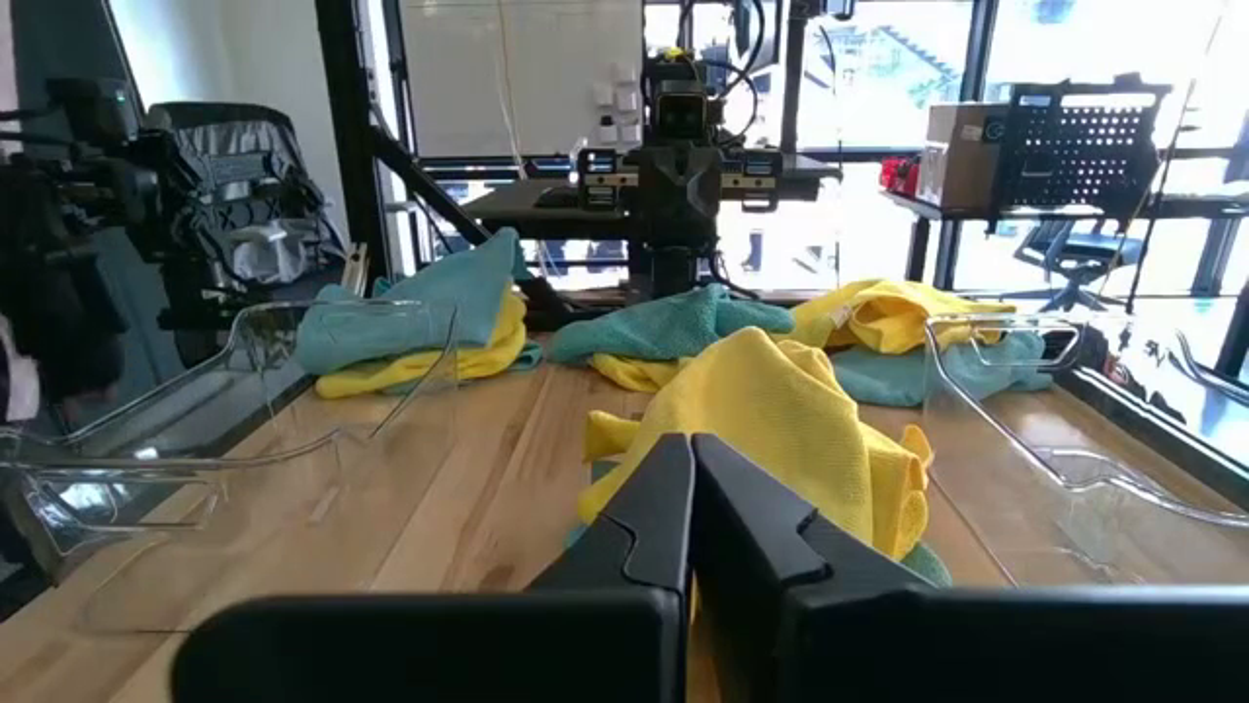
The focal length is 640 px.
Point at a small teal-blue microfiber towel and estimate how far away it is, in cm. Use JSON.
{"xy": [344, 338], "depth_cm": 59.7}
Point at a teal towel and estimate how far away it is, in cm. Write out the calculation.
Pixel: (660, 330)
Opposite edges: (552, 360), (761, 304)
Apparent size = sqrt((761 - 552)^2 + (360 - 304)^2) = 216 px
True size ≈ 22.4 cm
Depth = focal length * true size / apparent size = 640 * 22.4 / 216 = 66.4 cm
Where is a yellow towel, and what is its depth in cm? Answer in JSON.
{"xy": [756, 393], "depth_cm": 34.6}
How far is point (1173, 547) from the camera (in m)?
0.380
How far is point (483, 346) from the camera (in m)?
0.614
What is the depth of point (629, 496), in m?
0.080
